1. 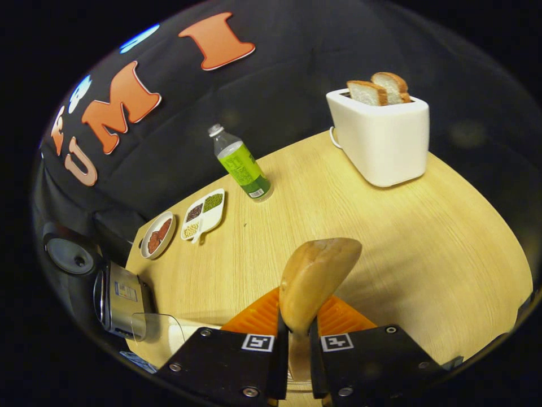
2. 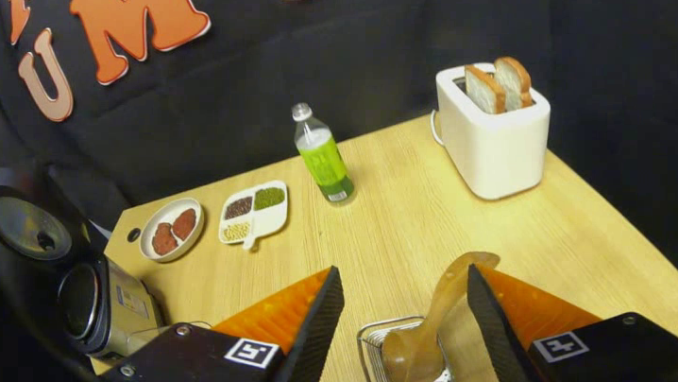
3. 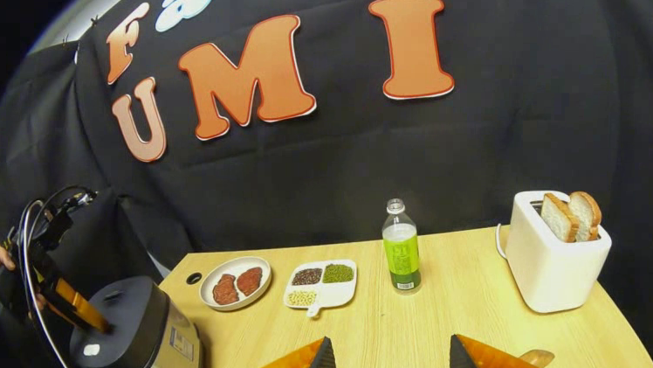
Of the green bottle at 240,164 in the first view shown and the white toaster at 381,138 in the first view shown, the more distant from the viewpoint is the green bottle.
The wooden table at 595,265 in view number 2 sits 27.1 centimeters from the camera.
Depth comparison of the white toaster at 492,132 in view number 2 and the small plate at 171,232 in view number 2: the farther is the small plate.
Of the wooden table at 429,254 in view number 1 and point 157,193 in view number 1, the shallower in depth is the wooden table at 429,254 in view number 1.
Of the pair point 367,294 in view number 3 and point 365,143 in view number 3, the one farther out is point 365,143 in view number 3.
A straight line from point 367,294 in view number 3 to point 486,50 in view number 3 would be 65.9 centimeters long.
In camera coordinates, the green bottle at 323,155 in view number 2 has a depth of 46.3 centimeters.
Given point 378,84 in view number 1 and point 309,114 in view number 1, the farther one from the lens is point 309,114 in view number 1.
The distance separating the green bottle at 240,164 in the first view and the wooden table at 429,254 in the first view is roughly 35.4 centimeters.
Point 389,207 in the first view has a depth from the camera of 24.1 centimeters.
